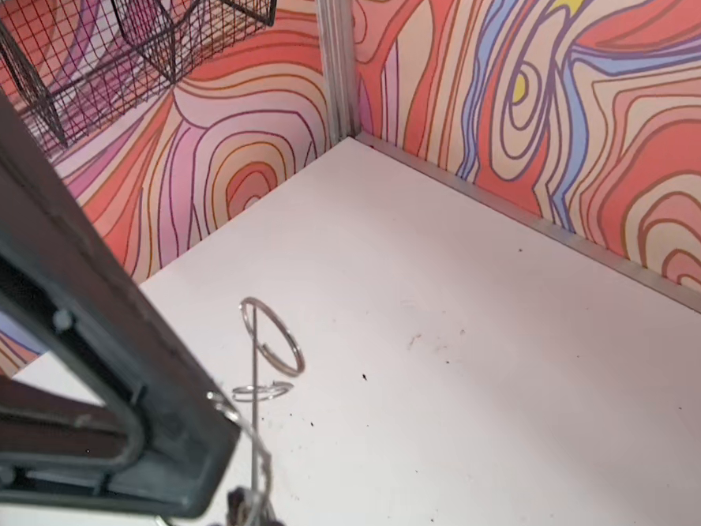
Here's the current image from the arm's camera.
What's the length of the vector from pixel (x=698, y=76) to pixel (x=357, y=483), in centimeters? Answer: about 44.4 centimeters
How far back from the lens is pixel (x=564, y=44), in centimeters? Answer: about 59.2 centimeters
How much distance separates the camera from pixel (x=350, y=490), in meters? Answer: about 0.489 meters
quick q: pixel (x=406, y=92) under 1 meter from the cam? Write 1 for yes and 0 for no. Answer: 1
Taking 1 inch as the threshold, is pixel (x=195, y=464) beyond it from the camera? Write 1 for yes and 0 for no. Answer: 1
